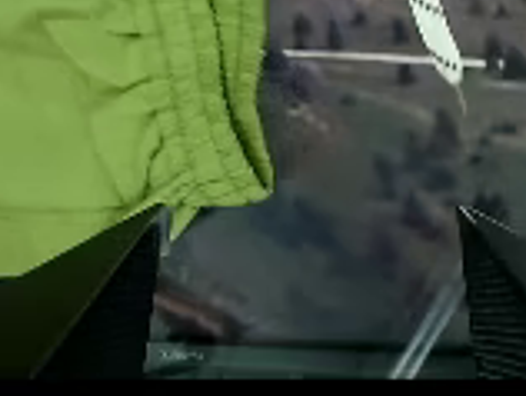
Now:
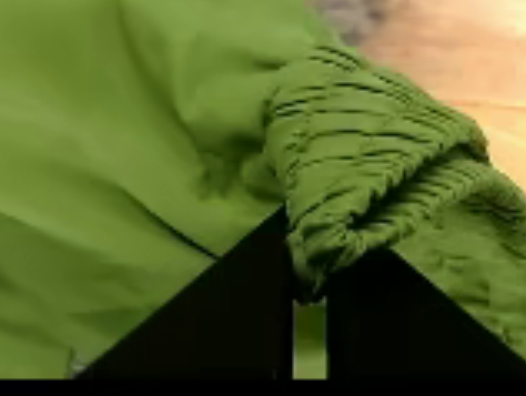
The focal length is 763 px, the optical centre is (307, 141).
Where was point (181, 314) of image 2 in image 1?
on the gripper
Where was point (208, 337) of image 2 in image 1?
on the gripper
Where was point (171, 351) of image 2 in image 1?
on the gripper
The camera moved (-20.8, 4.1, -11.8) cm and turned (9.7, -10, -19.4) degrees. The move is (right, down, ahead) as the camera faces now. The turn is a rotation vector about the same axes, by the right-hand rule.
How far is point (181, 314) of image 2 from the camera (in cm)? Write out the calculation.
In image 1: it moves with the camera, so can't triangulate
Estimated depth ≈ 11.7 cm
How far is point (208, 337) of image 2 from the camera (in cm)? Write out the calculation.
In image 1: it moves with the camera, so can't triangulate
Estimated depth ≈ 11.0 cm
